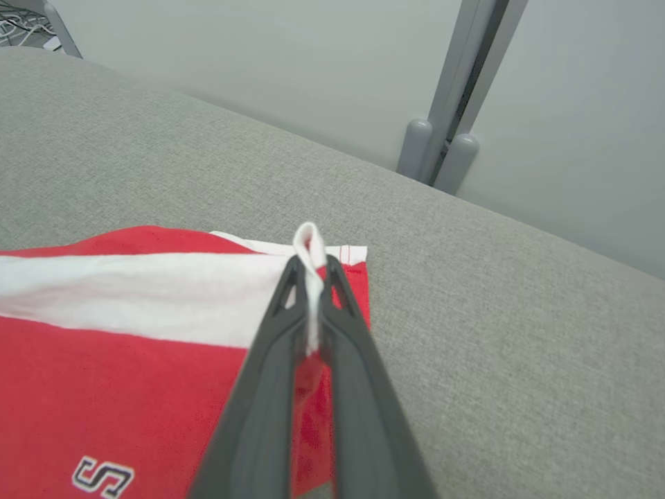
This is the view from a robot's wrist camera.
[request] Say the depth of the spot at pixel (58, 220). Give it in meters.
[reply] 0.229m
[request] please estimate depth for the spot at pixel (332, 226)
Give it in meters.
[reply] 0.243m
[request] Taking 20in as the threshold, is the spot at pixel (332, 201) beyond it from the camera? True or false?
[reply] false
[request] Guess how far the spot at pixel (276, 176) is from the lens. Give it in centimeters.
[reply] 27.5cm
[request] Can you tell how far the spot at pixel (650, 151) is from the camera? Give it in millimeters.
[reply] 398mm
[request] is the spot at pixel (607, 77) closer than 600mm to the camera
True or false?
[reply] true
